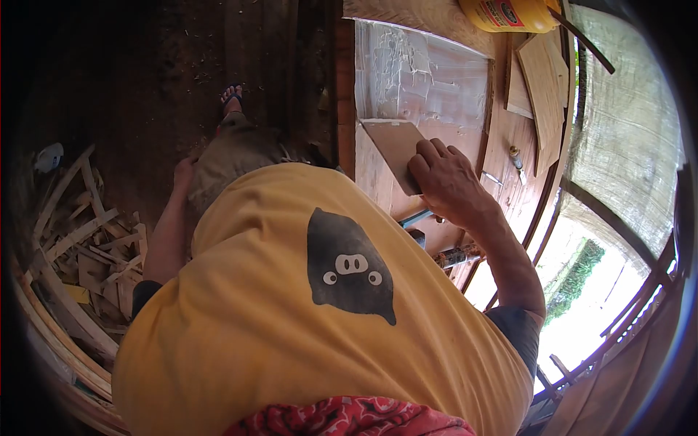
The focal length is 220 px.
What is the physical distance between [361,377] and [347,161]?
0.387 meters

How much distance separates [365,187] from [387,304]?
1.084 ft

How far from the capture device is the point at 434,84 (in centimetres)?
39.4

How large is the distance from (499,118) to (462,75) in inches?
7.27

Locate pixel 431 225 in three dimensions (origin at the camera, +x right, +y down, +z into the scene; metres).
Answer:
(0.230, 0.020, 0.608)

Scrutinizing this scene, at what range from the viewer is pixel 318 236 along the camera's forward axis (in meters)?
0.193

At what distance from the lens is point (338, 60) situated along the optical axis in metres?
0.341

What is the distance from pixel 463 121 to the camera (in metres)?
0.469

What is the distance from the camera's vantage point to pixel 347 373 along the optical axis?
0.108m

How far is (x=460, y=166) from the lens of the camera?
280 mm

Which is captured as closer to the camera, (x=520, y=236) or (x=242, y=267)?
(x=242, y=267)

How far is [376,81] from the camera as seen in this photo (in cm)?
35.8

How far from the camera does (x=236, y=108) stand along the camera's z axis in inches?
35.08

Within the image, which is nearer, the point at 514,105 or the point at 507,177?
the point at 514,105

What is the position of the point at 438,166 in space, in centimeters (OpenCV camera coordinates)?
(12.0, -7.1, 28.0)

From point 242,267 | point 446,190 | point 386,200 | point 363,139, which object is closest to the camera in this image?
point 242,267

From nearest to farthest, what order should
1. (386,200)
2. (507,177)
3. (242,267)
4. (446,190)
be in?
(242,267) < (446,190) < (386,200) < (507,177)

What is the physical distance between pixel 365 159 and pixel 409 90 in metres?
0.174

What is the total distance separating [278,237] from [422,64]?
43.1 centimetres

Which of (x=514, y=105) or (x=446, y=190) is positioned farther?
(x=514, y=105)

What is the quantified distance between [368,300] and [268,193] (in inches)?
6.25

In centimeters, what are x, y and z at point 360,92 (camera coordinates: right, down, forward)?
(1.9, -23.0, 36.1)

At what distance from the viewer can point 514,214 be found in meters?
0.761
